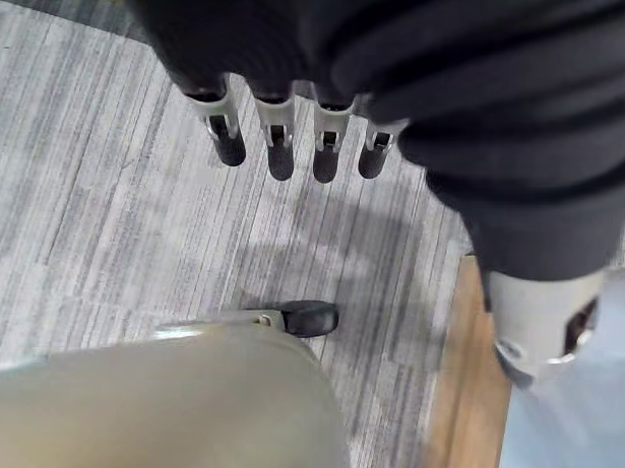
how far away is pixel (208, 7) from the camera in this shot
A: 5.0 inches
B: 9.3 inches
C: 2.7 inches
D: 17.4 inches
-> C
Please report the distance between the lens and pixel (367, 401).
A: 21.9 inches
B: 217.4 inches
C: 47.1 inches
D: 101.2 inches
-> A
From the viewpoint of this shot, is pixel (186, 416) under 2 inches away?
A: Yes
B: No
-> B
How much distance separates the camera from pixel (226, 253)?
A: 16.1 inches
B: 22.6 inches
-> B
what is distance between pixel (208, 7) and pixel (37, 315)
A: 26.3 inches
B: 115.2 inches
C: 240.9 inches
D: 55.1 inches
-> A
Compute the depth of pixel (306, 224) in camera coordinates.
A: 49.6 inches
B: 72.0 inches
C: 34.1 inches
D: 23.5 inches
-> D
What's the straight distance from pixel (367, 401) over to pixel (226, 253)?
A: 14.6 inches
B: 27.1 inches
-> A
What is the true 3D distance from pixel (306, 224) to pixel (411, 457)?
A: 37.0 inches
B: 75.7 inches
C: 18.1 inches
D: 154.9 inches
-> C
